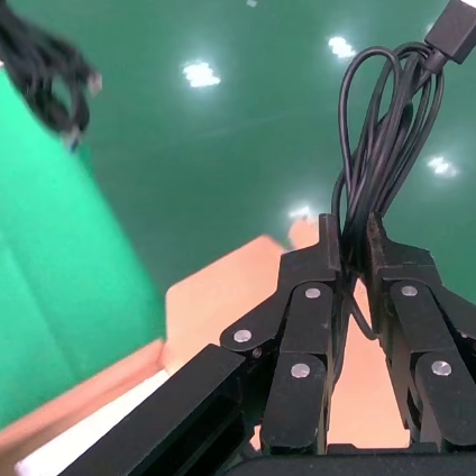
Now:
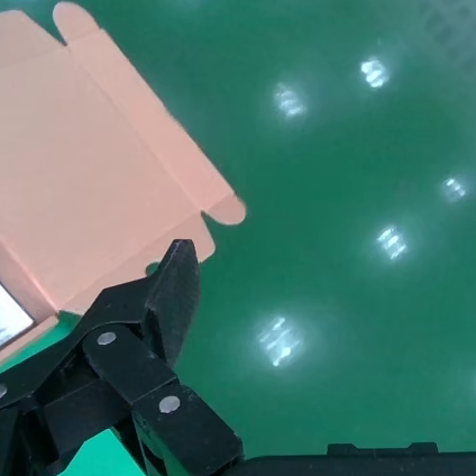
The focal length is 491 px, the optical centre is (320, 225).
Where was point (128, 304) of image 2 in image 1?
on the gripper
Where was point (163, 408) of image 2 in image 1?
on the gripper
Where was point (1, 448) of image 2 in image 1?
on the gripper
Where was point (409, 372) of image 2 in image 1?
out of view
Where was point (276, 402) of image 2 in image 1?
out of view
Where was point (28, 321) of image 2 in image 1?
out of view
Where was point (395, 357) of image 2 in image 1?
out of view
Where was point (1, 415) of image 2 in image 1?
on the gripper
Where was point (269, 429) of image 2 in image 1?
out of view
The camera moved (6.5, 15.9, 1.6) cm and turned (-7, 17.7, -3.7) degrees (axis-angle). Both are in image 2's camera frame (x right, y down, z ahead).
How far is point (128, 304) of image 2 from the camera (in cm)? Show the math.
Same point in image 1: it moves with the camera, so can't triangulate
Estimated depth ≈ 11.1 cm
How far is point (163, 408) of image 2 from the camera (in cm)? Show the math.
Same point in image 1: it moves with the camera, so can't triangulate
Estimated depth ≈ 8.2 cm
